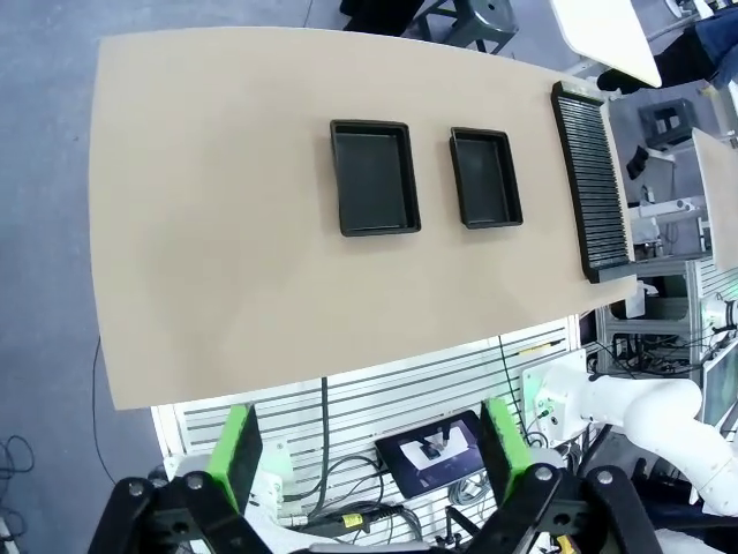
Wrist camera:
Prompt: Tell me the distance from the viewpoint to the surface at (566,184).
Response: 0.866 metres

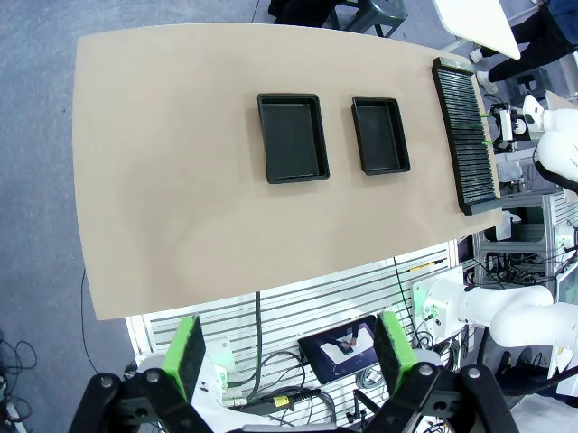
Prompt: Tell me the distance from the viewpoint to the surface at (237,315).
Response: 0.763 metres

